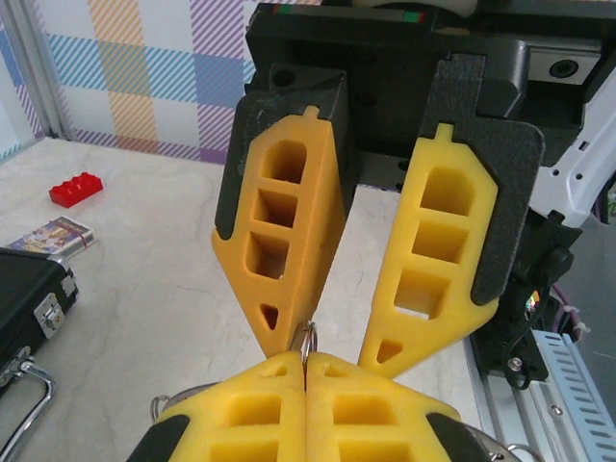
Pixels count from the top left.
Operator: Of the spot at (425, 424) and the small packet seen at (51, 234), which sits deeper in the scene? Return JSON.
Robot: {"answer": "small packet seen at (51, 234)"}
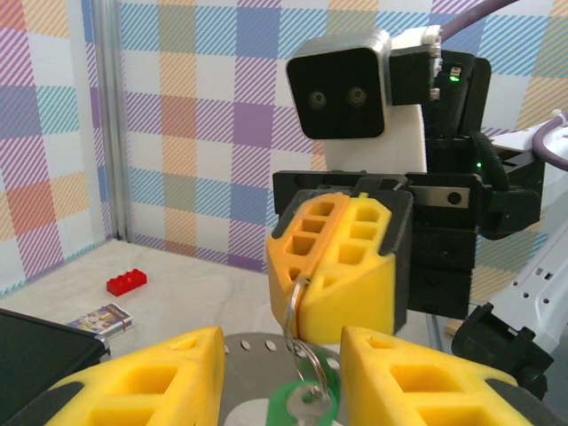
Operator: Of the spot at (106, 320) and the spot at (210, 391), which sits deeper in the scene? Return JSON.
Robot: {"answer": "spot at (106, 320)"}
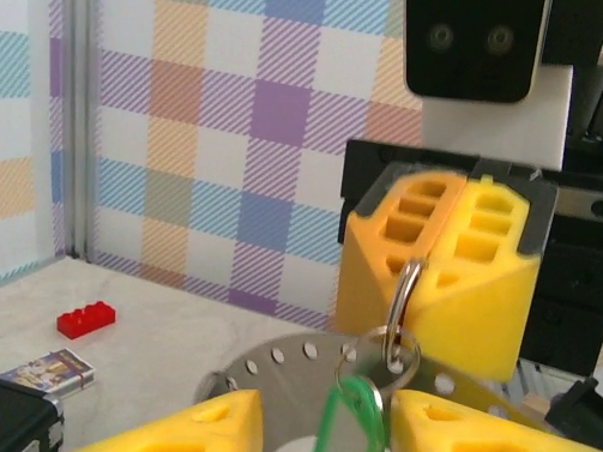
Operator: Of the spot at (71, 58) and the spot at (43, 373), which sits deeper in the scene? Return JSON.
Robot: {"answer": "spot at (71, 58)"}
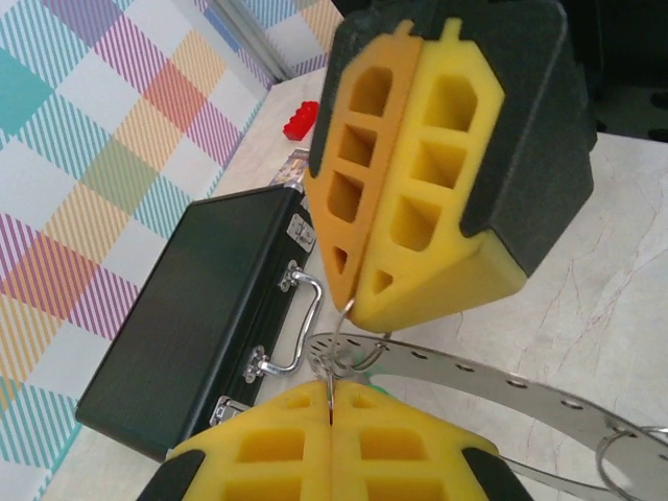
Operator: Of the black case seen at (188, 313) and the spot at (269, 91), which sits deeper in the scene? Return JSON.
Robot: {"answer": "spot at (269, 91)"}
